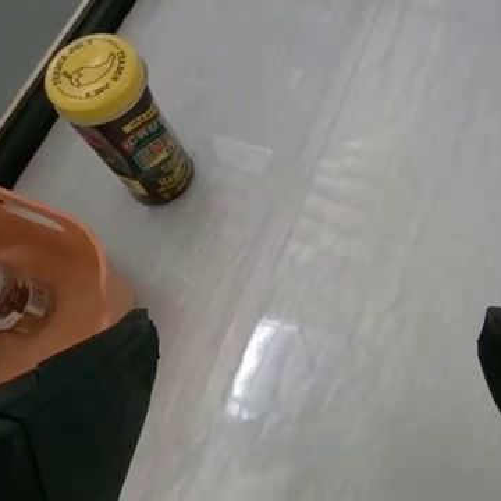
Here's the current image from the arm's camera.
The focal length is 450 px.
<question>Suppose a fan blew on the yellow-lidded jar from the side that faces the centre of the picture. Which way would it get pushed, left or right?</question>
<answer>Left</answer>
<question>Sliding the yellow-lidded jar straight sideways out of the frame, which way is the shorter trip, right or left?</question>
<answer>Left</answer>
